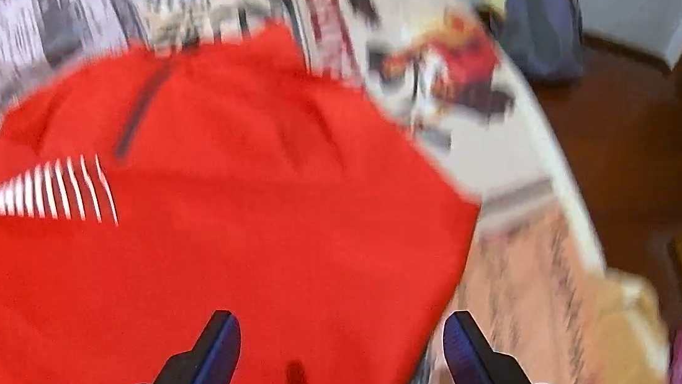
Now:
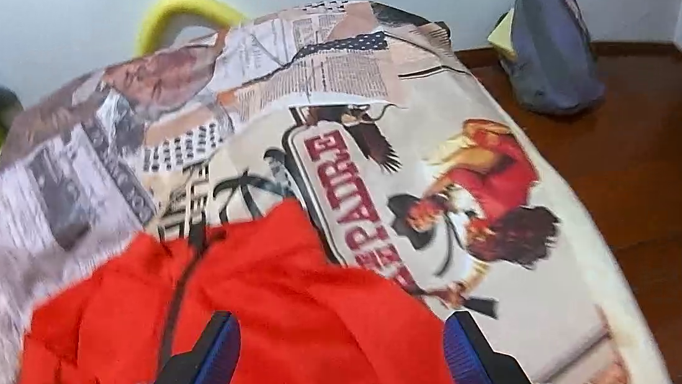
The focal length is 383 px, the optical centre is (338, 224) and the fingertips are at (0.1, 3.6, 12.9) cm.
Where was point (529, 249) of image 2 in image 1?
[487, 103]
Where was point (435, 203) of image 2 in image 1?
[408, 59]
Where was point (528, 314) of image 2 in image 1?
[479, 154]
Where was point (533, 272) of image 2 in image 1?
[488, 129]
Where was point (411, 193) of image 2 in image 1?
[388, 47]
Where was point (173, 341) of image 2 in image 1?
[145, 117]
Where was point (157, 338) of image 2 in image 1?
[130, 116]
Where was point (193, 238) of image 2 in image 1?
[184, 47]
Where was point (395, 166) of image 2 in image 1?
[378, 26]
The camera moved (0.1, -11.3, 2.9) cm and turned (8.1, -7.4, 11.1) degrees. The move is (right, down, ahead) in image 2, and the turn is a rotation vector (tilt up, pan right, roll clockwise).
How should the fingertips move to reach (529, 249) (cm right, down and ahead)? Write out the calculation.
In image 1: (487, 103)
Lens distortion: too large to triangulate
Estimated depth ~ 30.0 cm
Right of the camera ~ 16.4 cm
Down from the camera ~ 2.2 cm
From the fingertips = (right, down, depth) - fingertips = (16.4, 2.2, 30.0) - (0.1, 3.6, 12.9) = (16.3, -1.4, 17.1) cm
Between the fingers? no
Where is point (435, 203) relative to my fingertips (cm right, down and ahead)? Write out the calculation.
In image 1: (408, 59)
Lens distortion: too large to triangulate
Estimated depth ~ 34.4 cm
Right of the camera ~ 8.9 cm
Down from the camera ~ -1.9 cm
From the fingertips = (right, down, depth) - fingertips = (8.9, -1.9, 34.4) - (0.1, 3.6, 12.9) = (8.8, -5.5, 21.5) cm
Between the fingers? no
